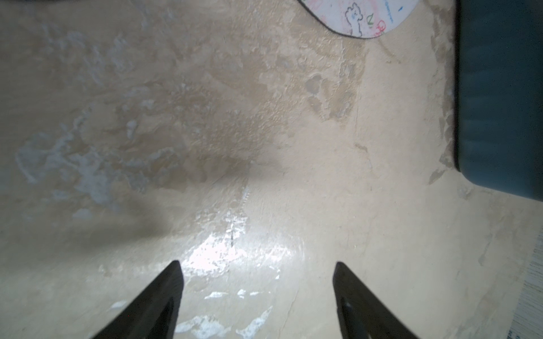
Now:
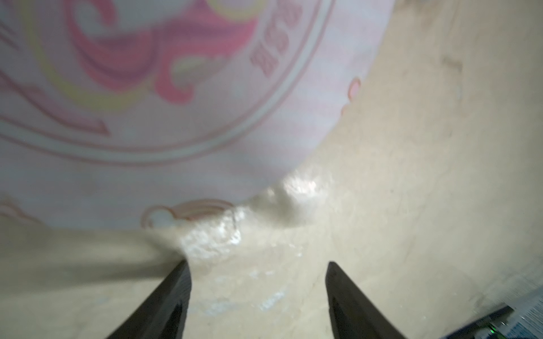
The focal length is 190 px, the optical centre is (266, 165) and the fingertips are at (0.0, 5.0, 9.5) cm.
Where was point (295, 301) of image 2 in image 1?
[273, 331]
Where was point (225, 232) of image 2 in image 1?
[224, 247]
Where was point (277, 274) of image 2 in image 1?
[259, 296]
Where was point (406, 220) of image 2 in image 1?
[355, 254]
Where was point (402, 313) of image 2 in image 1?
out of view
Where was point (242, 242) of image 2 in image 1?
[234, 260]
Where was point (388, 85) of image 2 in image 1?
[327, 155]
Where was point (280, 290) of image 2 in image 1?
[261, 316]
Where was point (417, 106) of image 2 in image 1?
[346, 169]
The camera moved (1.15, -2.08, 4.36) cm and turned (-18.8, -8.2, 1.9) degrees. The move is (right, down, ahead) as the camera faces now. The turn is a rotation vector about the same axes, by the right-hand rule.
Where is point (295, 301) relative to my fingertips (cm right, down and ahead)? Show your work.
In image 1: (273, 331)
Lens distortion: small
With the camera's turn undone = (273, 331) rotated by (18.8, 8.2, -1.9) degrees = (301, 244)
Disparity in y = 244 - 301 = -57 px
Pixels from centre = 244 - 165 = 79 px
Depth = (focal length * move down - pixels from centre * move ahead) / disparity = (190 * (-2.08) - 79 * 4.36) / (-57) = (-395.2 - 344.44) / (-57) = -739.64 / (-57) = 13.0 cm
Right of the camera ~ 2.0 cm
Down from the camera ~ 8.7 cm
Offset = (right, down, depth) - fingertips = (2.0, 8.7, 13.0) - (0.0, 5.0, 9.5) = (2.0, 3.7, 3.5) cm
Between the fingers? no
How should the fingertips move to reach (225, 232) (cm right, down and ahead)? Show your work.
In image 1: (224, 247)
Lens distortion: small
With the camera's turn undone = (224, 247) rotated by (18.8, 8.2, -1.9) degrees = (256, 180)
Disparity in y = 180 - 232 = -52 px
Pixels from centre = 180 - 165 = 15 px
Depth = (focal length * move down - pixels from centre * move ahead) / disparity = (190 * (-2.08) - 15 * 4.36) / (-52) = (-395.2 - 65.4) / (-52) = -460.6 / (-52) = 8.9 cm
Right of the camera ~ -1.9 cm
Down from the camera ~ 2.9 cm
Offset = (right, down, depth) - fingertips = (-1.9, 2.9, 8.9) - (0.0, 5.0, 9.5) = (-1.9, -2.1, -0.6) cm
Between the fingers? no
